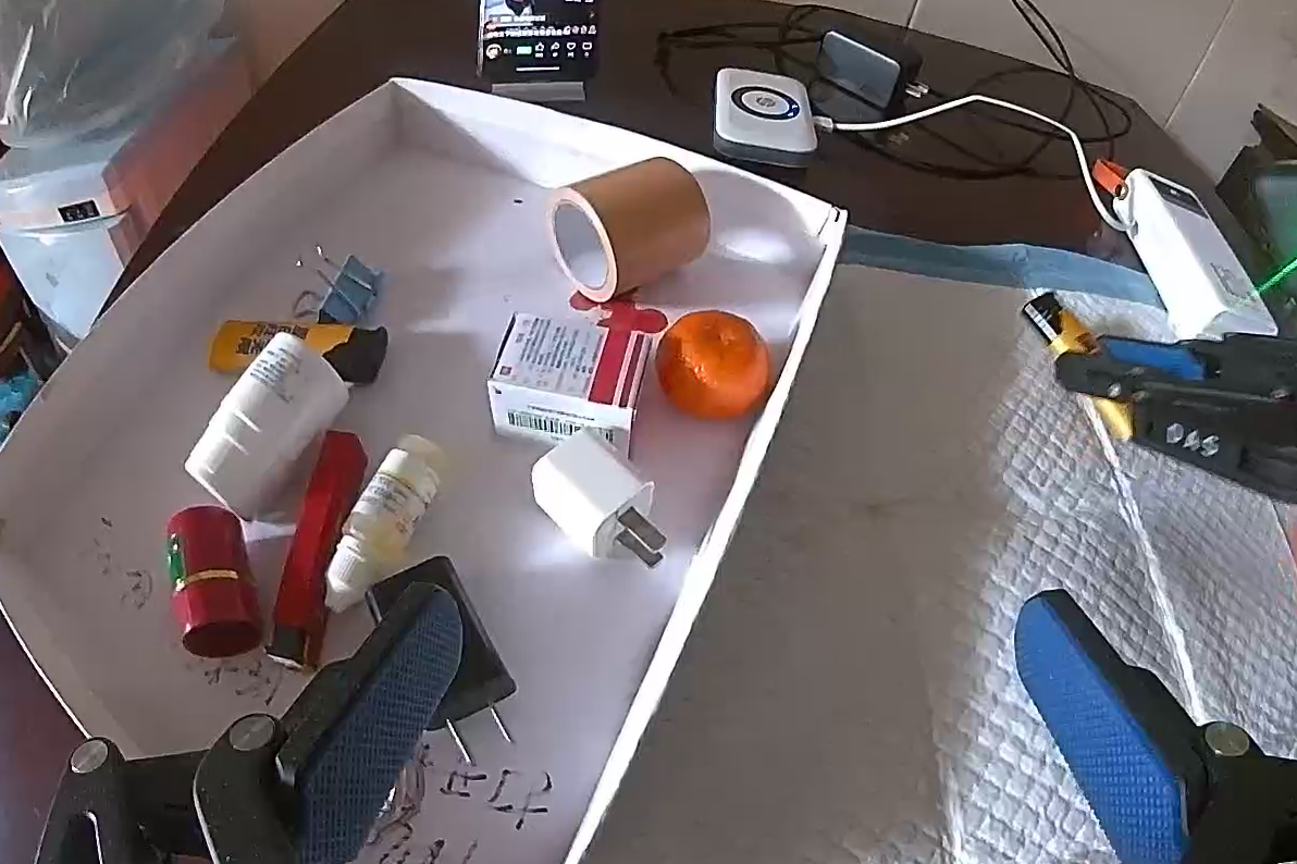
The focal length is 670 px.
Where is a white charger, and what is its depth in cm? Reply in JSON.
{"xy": [591, 492], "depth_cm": 19.1}
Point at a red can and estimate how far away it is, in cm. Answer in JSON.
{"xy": [215, 609], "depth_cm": 14.5}
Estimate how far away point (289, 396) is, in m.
0.181
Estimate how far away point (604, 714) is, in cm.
17.9
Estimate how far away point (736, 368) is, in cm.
22.9
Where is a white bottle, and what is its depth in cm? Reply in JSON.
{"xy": [397, 496], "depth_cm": 18.7}
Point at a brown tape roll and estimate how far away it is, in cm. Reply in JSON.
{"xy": [627, 226], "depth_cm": 24.1}
